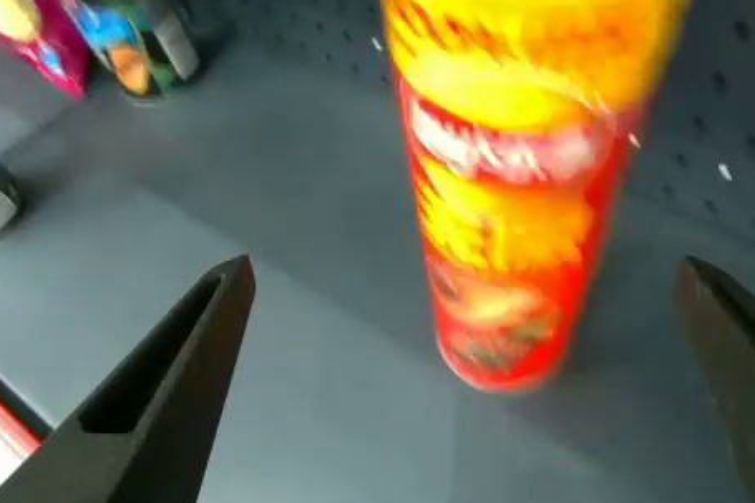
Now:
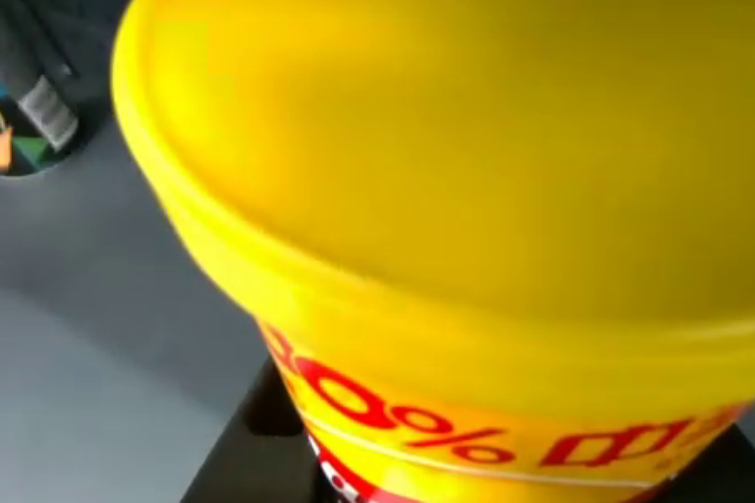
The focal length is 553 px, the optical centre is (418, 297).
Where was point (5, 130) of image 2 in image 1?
[146, 59]
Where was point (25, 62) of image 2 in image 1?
[164, 0]
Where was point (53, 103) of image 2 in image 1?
[181, 39]
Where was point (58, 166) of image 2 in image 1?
[181, 92]
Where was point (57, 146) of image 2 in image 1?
[183, 76]
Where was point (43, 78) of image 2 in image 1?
[175, 17]
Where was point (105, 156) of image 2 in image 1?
[218, 84]
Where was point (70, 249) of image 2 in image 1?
[192, 159]
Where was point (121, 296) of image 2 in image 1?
[234, 197]
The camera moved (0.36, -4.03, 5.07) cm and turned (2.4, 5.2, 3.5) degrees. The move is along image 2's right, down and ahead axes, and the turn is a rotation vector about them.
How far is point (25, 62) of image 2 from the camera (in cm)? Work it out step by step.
In image 1: (164, 0)
Lens distortion: small
With the camera's turn undone = (164, 0) rotated by (-2.4, -5.2, -3.5) degrees = (89, 34)
Disparity in x = 89 − 25 = 64 px
Pixels from centre = 89 − 418 = -329 px
Depth = (focal length × move right − pixels from centre × move ahead) ÷ disparity = (553 × 0.36 − (-329) × 5.07) ÷ 64 = (199.08 − (-1668.03)) ÷ 64 = 1867.11 ÷ 64 = 29.2 cm
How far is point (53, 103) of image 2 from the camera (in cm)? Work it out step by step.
In image 1: (181, 39)
Lens distortion: small
With the camera's turn undone = (181, 39) rotated by (-2.4, -5.2, -3.5) degrees = (109, 72)
Disparity in x = 109 − 53 = 56 px
Pixels from centre = 109 − 418 = -309 px
Depth = (focal length × move right − pixels from centre × move ahead) ÷ disparity = (553 × 0.36 − (-309) × 5.07) ÷ 56 = (199.08 − (-1566.63)) ÷ 56 = 1765.71 ÷ 56 = 31.5 cm
